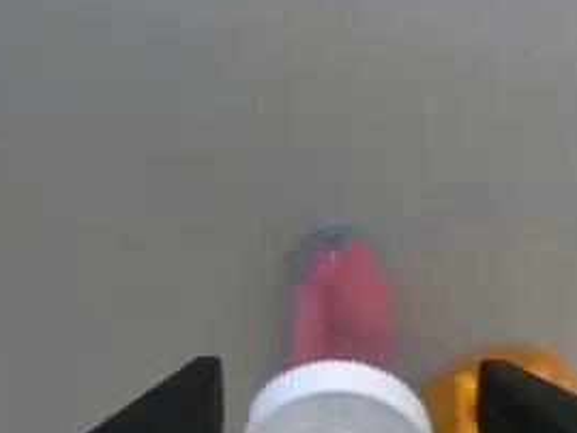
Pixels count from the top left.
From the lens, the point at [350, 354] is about 14.5 cm away.
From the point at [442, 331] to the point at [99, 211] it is 7.7 cm.
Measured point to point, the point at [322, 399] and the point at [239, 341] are 6.6 cm apart.
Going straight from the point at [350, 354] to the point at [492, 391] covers 5.1 cm.
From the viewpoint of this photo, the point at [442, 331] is 14.9 cm away.
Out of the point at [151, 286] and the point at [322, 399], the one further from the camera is the point at [151, 286].
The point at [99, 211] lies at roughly 14.2 cm from the camera.
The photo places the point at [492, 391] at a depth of 9.6 cm.
